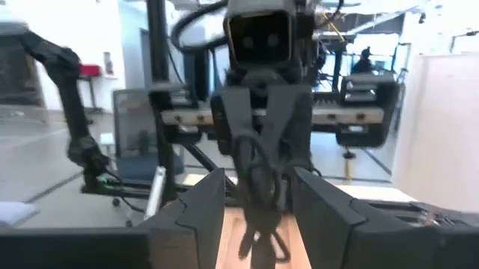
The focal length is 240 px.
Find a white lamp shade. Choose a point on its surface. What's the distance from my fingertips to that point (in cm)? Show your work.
Where the fingertips would meet: pixel (261, 177), depth ≈ 10.9 cm
White lamp shade: pixel (436, 160), depth ≈ 38.9 cm
Forward = object depth - fingertip depth = 38.9 - 10.9 = 28.0 cm
Right of the fingertips ≈ 31.2 cm
Down from the fingertips ≈ 2.1 cm
Distance = sqrt(forward^2 + right^2 + down^2) = sqrt(28.0^2 + 31.2^2 + 2.1^2) = 42.0 cm
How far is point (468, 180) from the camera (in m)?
0.373
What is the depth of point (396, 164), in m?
0.455
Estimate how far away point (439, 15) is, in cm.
401.4
